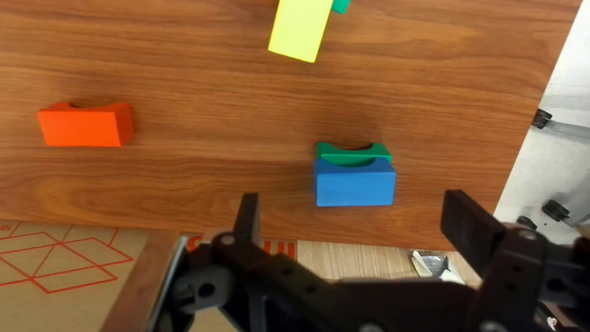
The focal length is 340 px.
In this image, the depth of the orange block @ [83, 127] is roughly twenty-seven centimetres.
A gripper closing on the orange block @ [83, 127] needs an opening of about three centimetres.
